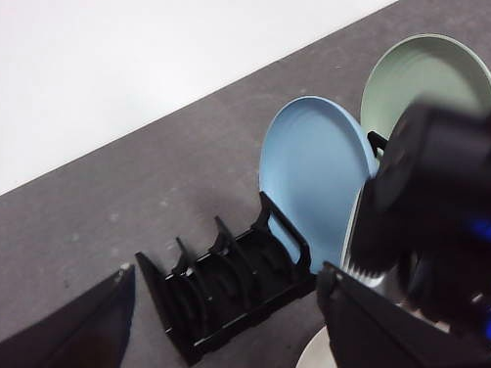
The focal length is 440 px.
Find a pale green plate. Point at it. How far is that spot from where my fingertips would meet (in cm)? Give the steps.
Where the fingertips would meet: at (227, 278), depth ≈ 13.3 cm
Pale green plate: at (424, 76), depth ≈ 53.7 cm
Forward = object depth − fingertip depth = 53.7 − 13.3 = 40.4 cm
Right of the fingertips ≈ 23.7 cm
Down from the fingertips ≈ -16.2 cm
Straight-line distance = √(forward² + right² + down²) = √(40.4² + 23.7² + (-16.2)²) = 49.6 cm
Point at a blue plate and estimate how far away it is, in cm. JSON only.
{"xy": [312, 178], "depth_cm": 53.5}
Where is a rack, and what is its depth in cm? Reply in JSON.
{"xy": [226, 281], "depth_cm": 54.8}
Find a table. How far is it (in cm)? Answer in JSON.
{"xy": [54, 238], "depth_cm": 70.3}
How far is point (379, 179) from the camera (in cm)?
24.2
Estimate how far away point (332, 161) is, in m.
0.50
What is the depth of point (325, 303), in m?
0.12
